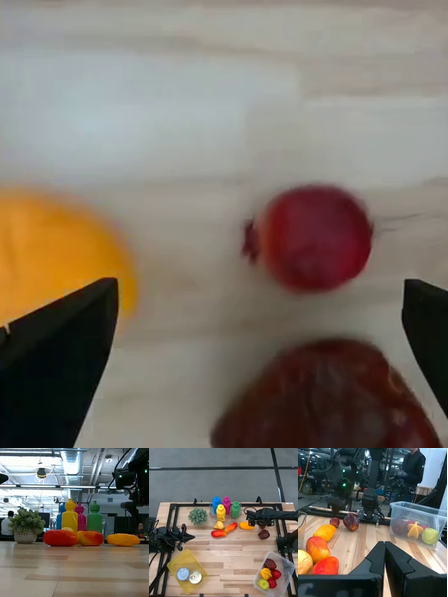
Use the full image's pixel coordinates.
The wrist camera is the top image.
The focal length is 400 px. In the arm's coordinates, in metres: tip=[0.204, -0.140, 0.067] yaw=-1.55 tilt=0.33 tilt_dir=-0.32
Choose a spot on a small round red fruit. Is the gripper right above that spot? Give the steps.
Small round red fruit: pixel (309, 236)
Where the gripper would land: (225, 257)
Gap right in the image ~ 0.027 m
Gap up in the image ~ 0.012 m
Image right, in the arm's axes = (cos(yaw), sin(yaw)) = (cos(-1.55), sin(-1.55)) = (0.021, -1.000)
Image up, in the arm's axes = (-sin(yaw), cos(yaw)) = (1.000, 0.021)
Move = gap right * image right + gap up * image up = 0.027 * (0.021, -1.000) + 0.012 * (1.000, 0.021) = (0.013, -0.027) m
Goal = tip + move = (0.204, -0.140) + (0.013, -0.027) = (0.217, -0.167) m
Length of the move = sqrt(0.013**2 + (-0.027)**2) = 0.030 m
Lined up (within 0.02 m)? 0.030 >= 0.02, so no
